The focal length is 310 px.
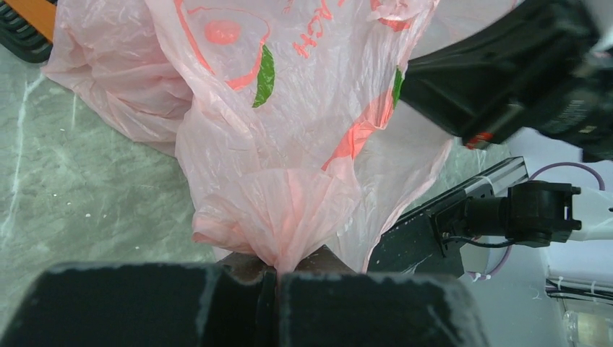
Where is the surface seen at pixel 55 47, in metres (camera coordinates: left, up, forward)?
(0.183, 0.094, 0.226)

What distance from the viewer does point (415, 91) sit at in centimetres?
24.1

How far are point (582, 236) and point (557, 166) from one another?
1.092 ft

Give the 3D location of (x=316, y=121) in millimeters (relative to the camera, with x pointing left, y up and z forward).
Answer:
(-7, 32, 185)

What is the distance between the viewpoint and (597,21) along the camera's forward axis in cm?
17.6

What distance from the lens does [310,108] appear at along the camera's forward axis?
7.42 inches

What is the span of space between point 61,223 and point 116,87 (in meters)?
0.111

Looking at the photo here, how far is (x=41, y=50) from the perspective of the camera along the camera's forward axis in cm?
23.0

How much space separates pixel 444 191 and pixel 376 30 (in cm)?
38.7

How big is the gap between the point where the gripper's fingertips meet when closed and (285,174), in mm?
47

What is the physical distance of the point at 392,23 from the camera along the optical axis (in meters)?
0.189

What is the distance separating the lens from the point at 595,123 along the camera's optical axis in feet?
0.690

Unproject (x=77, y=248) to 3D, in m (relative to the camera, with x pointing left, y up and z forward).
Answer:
(0.173, -0.055, 0.234)

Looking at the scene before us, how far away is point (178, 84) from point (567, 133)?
0.951ft

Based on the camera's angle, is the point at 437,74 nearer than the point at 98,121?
Yes

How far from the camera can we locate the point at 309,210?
0.329 ft

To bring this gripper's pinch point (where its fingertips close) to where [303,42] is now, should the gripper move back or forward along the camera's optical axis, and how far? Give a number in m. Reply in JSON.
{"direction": "forward", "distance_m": 0.054}

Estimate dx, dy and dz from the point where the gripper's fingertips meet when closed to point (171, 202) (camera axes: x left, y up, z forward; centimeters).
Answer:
(11.2, -0.6, 12.6)

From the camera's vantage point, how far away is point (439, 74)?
0.225m

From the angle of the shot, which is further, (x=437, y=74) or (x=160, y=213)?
(x=160, y=213)

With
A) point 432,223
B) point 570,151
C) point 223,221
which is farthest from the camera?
point 570,151

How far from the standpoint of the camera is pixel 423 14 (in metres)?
0.190

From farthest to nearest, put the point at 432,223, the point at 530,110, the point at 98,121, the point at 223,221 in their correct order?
the point at 432,223 → the point at 98,121 → the point at 530,110 → the point at 223,221

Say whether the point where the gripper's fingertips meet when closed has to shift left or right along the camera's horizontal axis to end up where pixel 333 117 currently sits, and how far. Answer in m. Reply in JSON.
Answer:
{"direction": "right", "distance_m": 0.023}

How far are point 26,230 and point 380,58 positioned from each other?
0.269 metres

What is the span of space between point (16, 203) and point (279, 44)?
214mm

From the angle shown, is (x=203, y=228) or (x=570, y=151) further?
(x=570, y=151)
